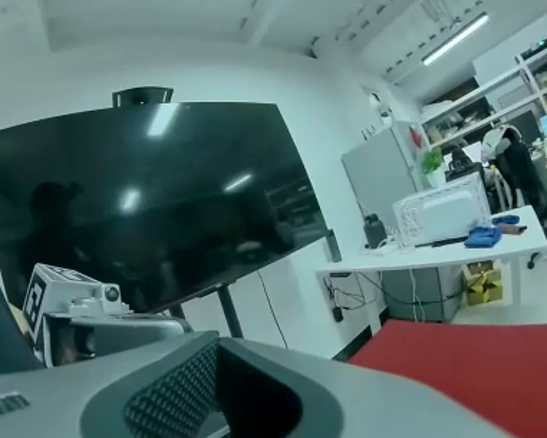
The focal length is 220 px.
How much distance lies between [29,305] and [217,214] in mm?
608

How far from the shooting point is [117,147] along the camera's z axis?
55.2 centimetres

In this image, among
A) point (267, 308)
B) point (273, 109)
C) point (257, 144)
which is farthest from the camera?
point (267, 308)

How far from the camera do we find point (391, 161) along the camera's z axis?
1.549m

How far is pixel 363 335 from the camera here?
5.214 ft

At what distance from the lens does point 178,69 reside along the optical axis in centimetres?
126.5

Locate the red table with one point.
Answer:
[540,376]

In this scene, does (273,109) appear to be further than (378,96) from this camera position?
No

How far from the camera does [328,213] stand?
1.652 meters

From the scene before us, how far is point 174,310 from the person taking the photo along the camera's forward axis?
0.696m

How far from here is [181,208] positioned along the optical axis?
64.5 centimetres

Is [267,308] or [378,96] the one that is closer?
[267,308]

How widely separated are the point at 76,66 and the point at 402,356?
208.6 cm

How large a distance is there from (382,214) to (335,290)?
0.726 m

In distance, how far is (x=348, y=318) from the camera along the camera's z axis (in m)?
1.559

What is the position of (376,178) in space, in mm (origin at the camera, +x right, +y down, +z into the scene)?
(812, -309, 1683)

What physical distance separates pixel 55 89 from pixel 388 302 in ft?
9.504

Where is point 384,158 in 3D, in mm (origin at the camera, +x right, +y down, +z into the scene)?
(836, -443, 1589)
